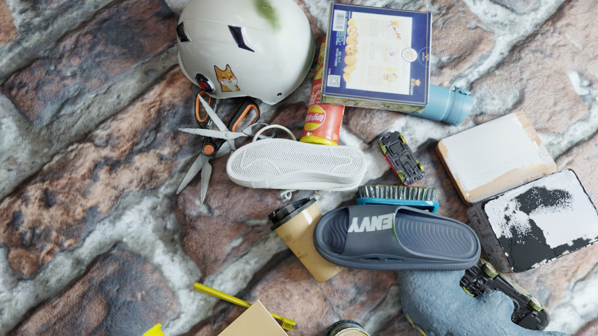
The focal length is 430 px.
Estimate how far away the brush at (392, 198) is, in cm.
75.2
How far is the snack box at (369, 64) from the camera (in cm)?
75.1
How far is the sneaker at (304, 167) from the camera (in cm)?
76.0
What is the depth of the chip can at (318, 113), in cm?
79.7
